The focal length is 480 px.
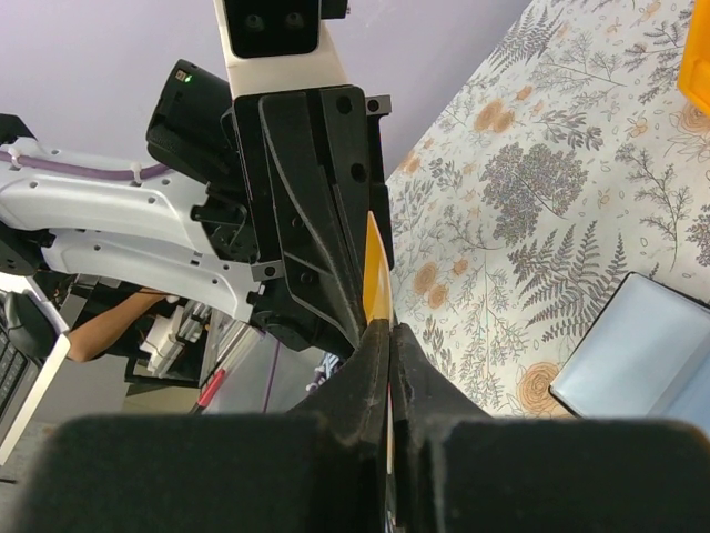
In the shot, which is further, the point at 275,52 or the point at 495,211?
the point at 495,211

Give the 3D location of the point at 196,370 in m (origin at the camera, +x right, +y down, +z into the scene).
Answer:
(-0.484, 0.321, 1.518)

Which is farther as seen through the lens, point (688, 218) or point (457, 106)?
point (457, 106)

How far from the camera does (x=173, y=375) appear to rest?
152.5 centimetres

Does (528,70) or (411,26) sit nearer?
(528,70)

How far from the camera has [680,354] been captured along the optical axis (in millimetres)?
260

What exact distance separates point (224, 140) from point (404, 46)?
18.80 inches

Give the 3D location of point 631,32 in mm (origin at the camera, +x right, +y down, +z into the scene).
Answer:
(263, -223, 435)

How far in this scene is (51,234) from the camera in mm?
449

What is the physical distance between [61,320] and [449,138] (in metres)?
0.587

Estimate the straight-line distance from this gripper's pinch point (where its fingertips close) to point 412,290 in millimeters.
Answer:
410

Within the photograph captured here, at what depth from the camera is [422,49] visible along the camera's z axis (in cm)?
69.1

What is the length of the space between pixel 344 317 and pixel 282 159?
0.251 ft

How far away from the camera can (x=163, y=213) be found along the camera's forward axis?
0.383 meters

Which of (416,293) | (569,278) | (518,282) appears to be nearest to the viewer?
(569,278)

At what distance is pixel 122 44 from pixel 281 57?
0.529 metres

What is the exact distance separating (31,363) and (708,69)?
0.870m

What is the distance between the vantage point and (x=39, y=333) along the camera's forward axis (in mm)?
692

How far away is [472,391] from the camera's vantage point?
0.404 metres

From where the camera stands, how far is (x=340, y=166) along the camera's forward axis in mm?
225

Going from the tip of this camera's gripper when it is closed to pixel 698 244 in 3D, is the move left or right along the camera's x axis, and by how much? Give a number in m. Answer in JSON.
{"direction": "right", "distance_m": 0.212}

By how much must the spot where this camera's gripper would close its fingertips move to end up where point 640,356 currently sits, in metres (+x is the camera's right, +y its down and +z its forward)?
(0.163, 0.035, 0.129)

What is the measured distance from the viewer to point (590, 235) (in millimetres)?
370

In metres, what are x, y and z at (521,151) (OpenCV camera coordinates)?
(0.177, -0.121, 0.495)

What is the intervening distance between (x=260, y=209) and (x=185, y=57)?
0.512 metres

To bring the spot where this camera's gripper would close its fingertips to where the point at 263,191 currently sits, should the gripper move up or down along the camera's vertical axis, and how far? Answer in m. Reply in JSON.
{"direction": "up", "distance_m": 0.058}

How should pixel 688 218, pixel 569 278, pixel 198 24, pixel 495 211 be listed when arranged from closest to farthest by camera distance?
pixel 688 218, pixel 569 278, pixel 495 211, pixel 198 24
